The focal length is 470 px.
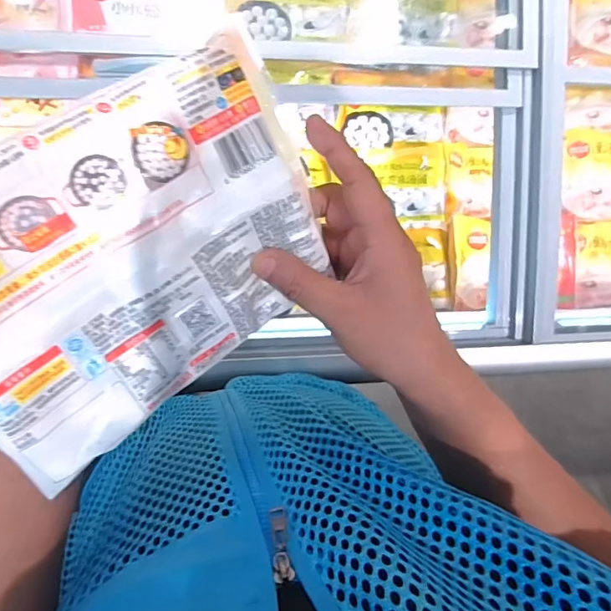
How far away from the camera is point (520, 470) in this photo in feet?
1.019

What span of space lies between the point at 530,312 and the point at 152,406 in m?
0.556

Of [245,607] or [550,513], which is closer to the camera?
[245,607]

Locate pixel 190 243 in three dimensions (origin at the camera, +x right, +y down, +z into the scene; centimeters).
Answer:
(-6.2, -3.3, 25.2)

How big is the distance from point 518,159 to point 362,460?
1.703 ft

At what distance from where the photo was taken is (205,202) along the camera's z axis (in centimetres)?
25.0

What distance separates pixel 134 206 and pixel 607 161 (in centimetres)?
99.0

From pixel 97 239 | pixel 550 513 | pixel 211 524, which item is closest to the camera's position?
pixel 97 239

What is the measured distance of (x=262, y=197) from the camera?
0.267m

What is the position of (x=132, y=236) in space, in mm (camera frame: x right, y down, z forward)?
(-88, -35, 235)

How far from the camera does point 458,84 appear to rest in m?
0.916

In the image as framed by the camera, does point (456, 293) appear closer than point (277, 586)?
No

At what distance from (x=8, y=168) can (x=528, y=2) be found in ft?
2.186

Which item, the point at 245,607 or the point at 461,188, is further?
the point at 461,188

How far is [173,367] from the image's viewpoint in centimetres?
26.4

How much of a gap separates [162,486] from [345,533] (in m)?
0.138

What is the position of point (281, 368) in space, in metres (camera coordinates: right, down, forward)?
(-0.030, 0.075, 0.570)

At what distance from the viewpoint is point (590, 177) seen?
3.037ft

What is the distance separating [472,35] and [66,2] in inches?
28.18

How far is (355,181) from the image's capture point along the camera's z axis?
278 mm

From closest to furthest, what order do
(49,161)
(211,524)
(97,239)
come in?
1. (49,161)
2. (97,239)
3. (211,524)

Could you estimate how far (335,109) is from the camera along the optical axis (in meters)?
0.882

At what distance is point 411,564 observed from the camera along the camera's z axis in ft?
0.722
